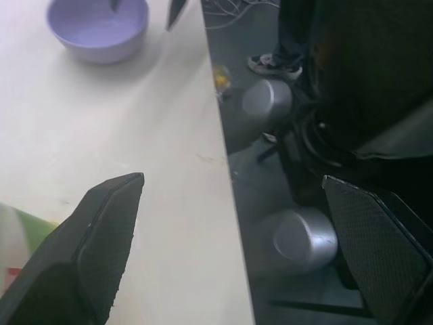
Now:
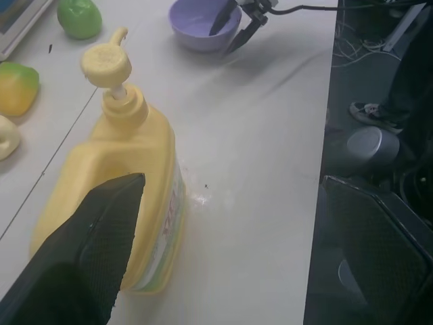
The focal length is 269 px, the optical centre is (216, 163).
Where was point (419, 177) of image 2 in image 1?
[317, 122]
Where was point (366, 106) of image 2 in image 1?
[261, 58]
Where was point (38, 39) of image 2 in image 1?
out of view
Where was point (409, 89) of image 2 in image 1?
[292, 33]
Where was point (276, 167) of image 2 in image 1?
[169, 162]
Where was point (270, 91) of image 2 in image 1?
[139, 75]
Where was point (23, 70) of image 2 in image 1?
out of view
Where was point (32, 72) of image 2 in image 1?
out of view
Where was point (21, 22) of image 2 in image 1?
out of view
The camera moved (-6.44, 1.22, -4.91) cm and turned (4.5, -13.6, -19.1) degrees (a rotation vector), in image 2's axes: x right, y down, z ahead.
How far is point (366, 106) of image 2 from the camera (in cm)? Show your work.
Match in image 1: (261, 58)
Lens distortion: small
With the camera's turn undone = (261, 58) rotated by (-4.5, 13.6, 19.1) degrees = (359, 106)
Disparity in x = 359 - 366 = -7 px, too small to triangulate
Depth ≈ 119.9 cm
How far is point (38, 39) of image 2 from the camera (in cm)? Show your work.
Match in image 1: out of view, so can't triangulate
Depth ≈ 47.1 cm
